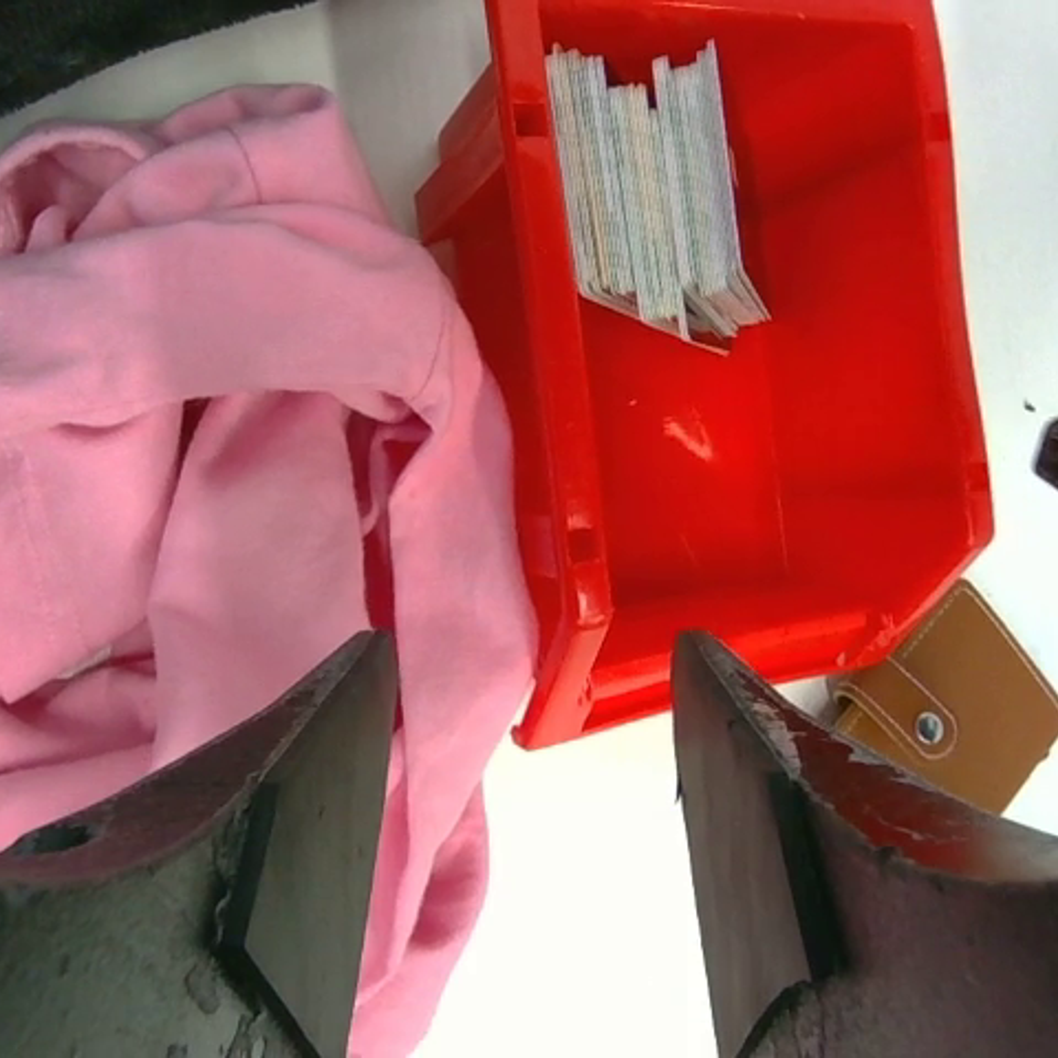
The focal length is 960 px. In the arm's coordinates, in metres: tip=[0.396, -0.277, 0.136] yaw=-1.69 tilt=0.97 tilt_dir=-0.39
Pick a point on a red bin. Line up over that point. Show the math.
Red bin: pixel (763, 486)
Spot straight below the gripper: (414, 623)
Error right in the image: about 0.126 m
Error up in the image: about 0.038 m
Image right, in the arm's axes = (cos(yaw), sin(yaw)) = (cos(-1.69), sin(-1.69)) = (-0.119, -0.993)
Image up, in the arm's axes = (-sin(yaw), cos(yaw)) = (0.993, -0.119)
Move = error right * image right + error up * image up = 0.126 * (-0.119, -0.993) + 0.038 * (0.993, -0.119) = (0.023, -0.130) m
Target = tip + move = (0.396, -0.277) + (0.023, -0.130) = (0.419, -0.407) m
Distance to move = sqrt(0.023^2 + (-0.130)^2) = 0.132 m
Already lined up (within 0.02 m)? 0.132 >= 0.02, so no
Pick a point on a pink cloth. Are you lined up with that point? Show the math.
Pink cloth: pixel (146, 441)
Spot straight below the gripper: (414, 623)
Error right in the image: about -0.058 m
Error up in the image: about 0.038 m
Image right, in the arm's axes = (cos(yaw), sin(yaw)) = (cos(-1.69), sin(-1.69)) = (-0.119, -0.993)
Image up, in the arm's axes = (-sin(yaw), cos(yaw)) = (0.993, -0.119)
Move = error right * image right + error up * image up = -0.058 * (-0.119, -0.993) + 0.038 * (0.993, -0.119) = (0.045, 0.053) m
Target = tip + move = (0.396, -0.277) + (0.045, 0.053) = (0.441, -0.224) m
Distance to move = sqrt(0.045^2 + 0.053^2) = 0.070 m
Lined up (within 0.02 m)? 0.070 >= 0.02, so no
